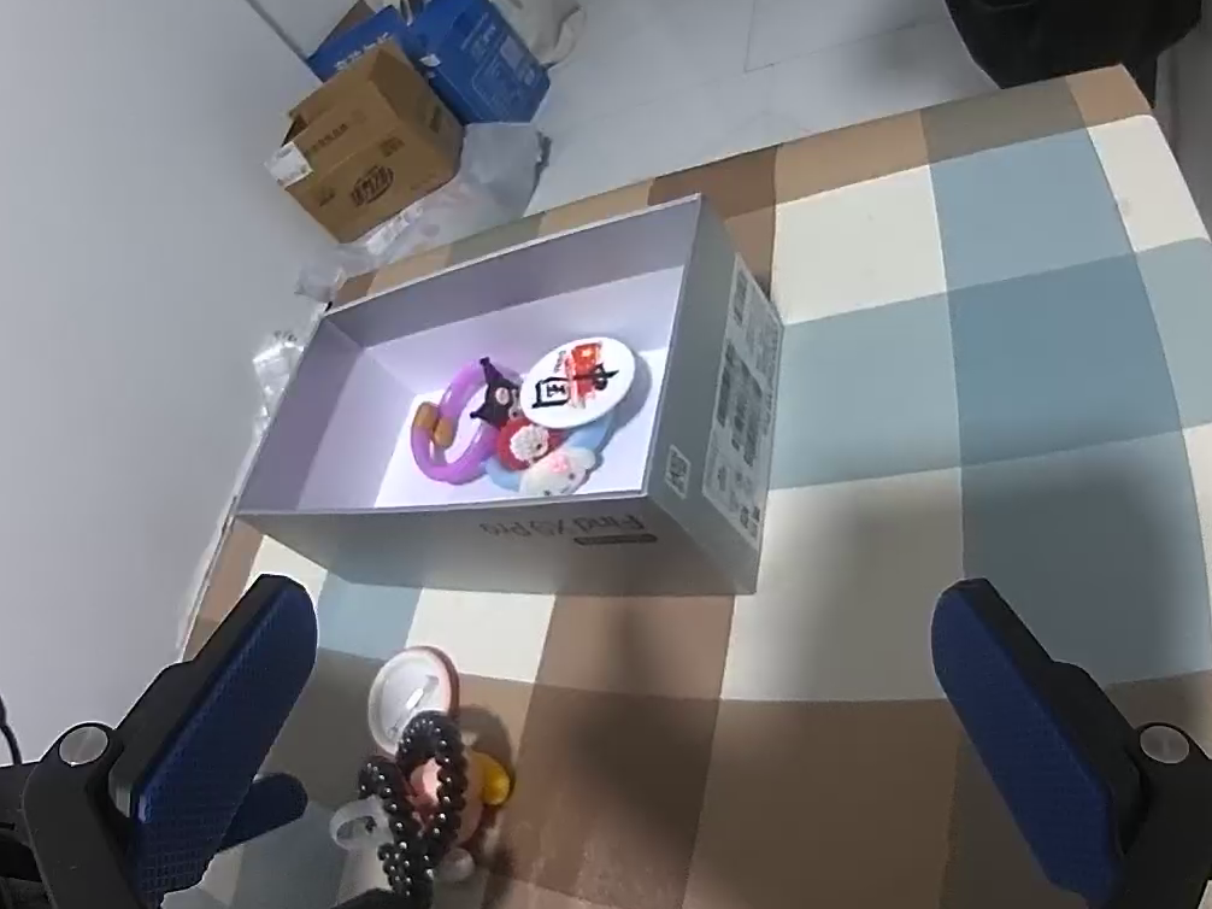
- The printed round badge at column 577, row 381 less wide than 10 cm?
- Yes
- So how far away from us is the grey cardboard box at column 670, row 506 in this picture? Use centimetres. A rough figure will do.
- Maybe 16 cm.
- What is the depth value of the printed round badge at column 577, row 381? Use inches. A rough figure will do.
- I'd estimate 10 in.
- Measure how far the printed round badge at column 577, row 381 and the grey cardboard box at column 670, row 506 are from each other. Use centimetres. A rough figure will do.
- Straight line: 10 cm.
